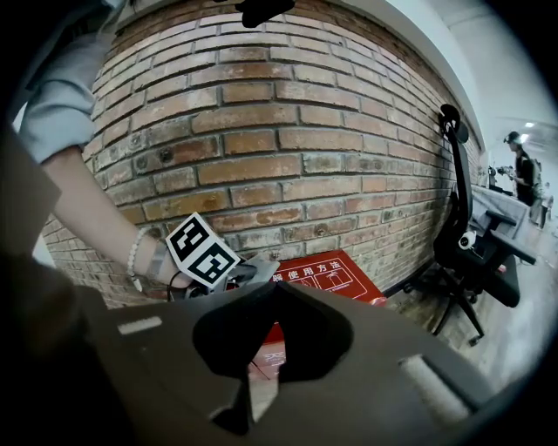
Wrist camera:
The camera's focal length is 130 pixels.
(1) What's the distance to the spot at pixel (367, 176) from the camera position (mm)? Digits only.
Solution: 344
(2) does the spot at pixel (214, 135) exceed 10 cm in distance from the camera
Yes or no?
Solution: Yes.
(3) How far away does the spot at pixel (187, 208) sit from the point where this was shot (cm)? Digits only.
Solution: 27.9
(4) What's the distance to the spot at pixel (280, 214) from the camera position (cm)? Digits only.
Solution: 33.2
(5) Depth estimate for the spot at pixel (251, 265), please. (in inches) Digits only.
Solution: 11.8
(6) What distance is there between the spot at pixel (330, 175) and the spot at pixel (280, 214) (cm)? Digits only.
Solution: 16.8
